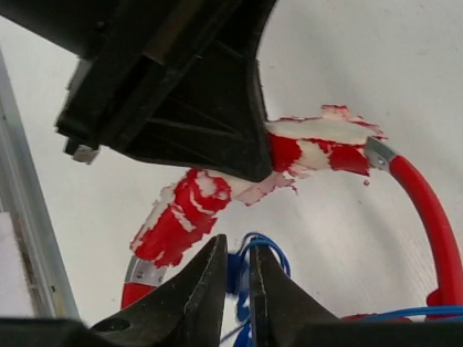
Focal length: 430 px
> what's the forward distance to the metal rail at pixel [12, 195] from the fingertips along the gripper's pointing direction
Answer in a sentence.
Projected onto the approach axis, the distance from the fingertips to the metal rail at pixel [12, 195] comes to 0.189 meters.
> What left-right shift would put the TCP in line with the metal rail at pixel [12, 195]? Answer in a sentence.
The lateral move that lines the hand up with the metal rail at pixel [12, 195] is 0.236 meters to the left.
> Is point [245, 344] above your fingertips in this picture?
No.
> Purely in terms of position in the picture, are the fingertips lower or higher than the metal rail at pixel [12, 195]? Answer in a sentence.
The fingertips are lower in the picture.
